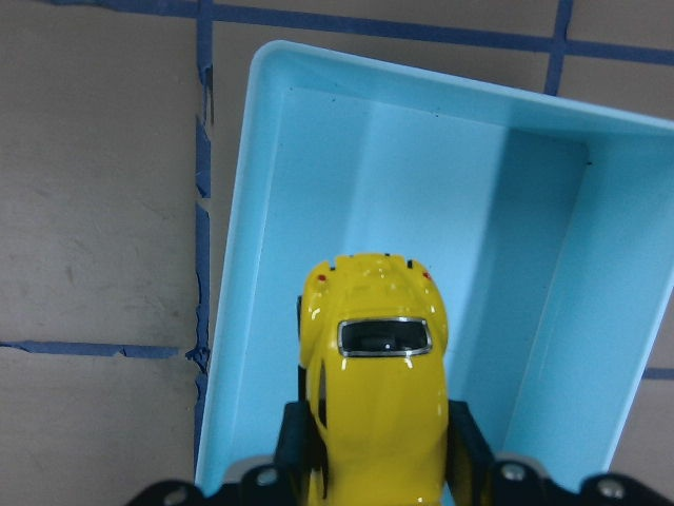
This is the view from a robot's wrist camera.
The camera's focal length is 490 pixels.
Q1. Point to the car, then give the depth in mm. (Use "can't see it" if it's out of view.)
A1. column 374, row 369, 131mm

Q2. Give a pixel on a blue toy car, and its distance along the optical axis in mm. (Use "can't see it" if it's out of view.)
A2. can't see it

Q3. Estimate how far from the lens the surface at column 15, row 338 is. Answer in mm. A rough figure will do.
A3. ~357mm

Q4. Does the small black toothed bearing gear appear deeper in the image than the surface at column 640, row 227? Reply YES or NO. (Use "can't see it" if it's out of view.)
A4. can't see it

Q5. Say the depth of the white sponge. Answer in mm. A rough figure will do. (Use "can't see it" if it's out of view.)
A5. can't see it

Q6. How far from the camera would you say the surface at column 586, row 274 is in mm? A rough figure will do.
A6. ~339mm

